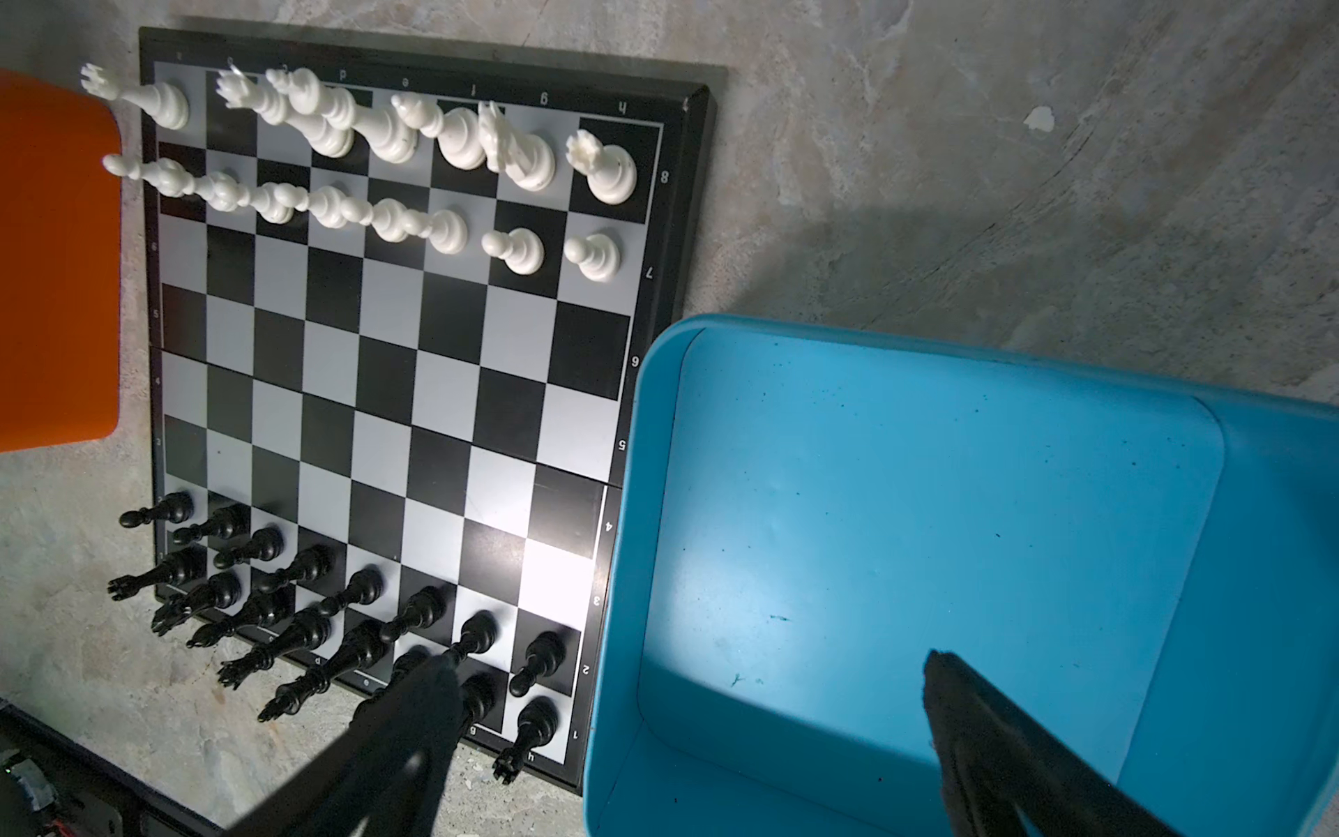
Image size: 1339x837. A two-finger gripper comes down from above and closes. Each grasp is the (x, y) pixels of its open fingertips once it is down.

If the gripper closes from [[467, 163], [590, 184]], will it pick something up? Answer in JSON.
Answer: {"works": false, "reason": "blocked"}

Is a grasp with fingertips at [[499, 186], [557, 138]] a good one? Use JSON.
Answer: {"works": true}

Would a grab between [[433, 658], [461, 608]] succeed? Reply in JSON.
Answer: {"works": false, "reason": "slips"}

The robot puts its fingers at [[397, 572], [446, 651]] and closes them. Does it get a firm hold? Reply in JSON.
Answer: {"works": true}

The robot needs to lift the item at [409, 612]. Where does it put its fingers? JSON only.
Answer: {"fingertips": [[409, 638], [434, 582]]}

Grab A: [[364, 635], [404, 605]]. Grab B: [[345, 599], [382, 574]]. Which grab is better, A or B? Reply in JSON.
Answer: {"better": "B", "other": "misses"}

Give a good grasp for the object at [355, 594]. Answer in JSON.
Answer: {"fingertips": [[332, 562], [394, 612]]}

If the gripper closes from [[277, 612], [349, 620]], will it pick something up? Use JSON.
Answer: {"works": false, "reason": "misses"}

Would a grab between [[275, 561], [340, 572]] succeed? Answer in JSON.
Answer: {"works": true}

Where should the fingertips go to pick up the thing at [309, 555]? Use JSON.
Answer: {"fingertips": [[282, 564], [331, 569]]}

